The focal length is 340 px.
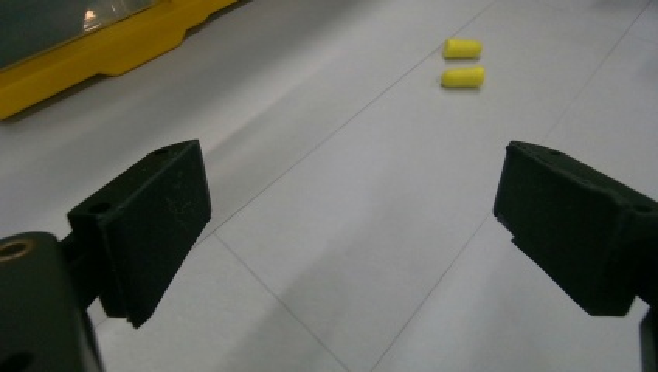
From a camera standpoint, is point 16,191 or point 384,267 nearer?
point 384,267

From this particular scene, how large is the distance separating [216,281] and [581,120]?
8.80 inches

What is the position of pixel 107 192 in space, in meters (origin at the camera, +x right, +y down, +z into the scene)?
(-0.046, 0.001, 0.069)

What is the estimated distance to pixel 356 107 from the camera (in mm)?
207

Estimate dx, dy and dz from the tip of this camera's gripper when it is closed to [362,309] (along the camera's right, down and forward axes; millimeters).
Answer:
(9, 56, 33)

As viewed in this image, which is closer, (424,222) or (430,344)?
(430,344)

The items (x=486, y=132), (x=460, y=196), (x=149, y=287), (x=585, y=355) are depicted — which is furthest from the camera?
(x=486, y=132)

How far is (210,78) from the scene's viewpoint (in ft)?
0.737

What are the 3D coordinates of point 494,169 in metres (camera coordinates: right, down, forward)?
(0.089, -0.009, 0.181)

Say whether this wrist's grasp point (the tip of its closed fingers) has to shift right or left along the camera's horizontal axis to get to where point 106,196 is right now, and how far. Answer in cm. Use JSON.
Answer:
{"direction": "left", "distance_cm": 5.0}

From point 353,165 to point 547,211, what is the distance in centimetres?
11.3

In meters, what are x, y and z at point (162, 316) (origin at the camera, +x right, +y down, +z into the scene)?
(-0.069, 0.054, 0.139)

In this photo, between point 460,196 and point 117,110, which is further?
point 117,110

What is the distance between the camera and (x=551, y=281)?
147 millimetres

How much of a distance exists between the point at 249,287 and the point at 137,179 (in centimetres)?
8.6

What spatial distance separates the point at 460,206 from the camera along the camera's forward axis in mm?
168

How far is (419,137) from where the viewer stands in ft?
0.635

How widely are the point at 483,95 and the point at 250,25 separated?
6.98 inches

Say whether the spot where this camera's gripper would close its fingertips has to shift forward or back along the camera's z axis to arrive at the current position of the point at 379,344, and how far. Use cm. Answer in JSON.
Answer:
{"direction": "forward", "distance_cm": 2.5}

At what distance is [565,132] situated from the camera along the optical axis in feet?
0.642

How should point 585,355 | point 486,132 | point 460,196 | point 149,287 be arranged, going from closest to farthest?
point 149,287 < point 585,355 < point 460,196 < point 486,132

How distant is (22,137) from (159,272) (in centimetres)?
19.4

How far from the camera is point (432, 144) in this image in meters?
0.191

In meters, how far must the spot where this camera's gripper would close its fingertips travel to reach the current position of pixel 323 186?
0.068

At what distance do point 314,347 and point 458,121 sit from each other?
5.85 inches

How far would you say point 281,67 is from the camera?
230 mm

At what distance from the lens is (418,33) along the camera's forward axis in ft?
0.821
